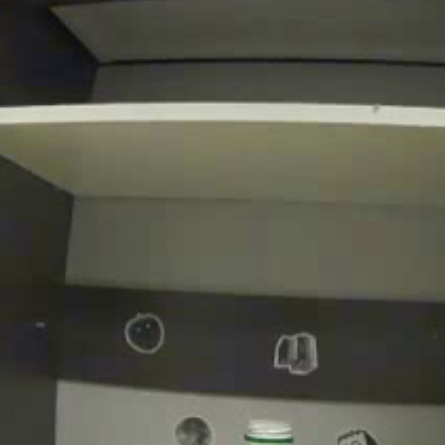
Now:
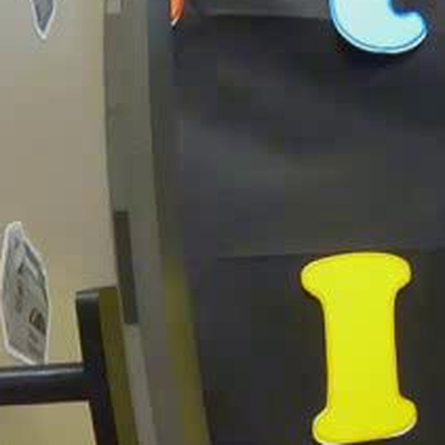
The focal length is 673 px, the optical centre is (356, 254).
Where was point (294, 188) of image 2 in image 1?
out of view
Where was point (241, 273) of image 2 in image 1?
out of view
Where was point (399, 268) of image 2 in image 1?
out of view
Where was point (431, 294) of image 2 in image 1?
out of view
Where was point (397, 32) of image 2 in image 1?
out of view
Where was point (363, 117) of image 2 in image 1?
out of view
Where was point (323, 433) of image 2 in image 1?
out of view
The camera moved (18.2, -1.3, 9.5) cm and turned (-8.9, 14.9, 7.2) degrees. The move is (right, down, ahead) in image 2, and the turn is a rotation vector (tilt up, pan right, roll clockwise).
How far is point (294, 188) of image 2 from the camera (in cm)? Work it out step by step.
Match in image 1: out of view, so can't triangulate
Estimated depth ≈ 95.2 cm
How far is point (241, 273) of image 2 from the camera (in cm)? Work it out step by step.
Match in image 1: out of view, so can't triangulate
Estimated depth ≈ 93.1 cm
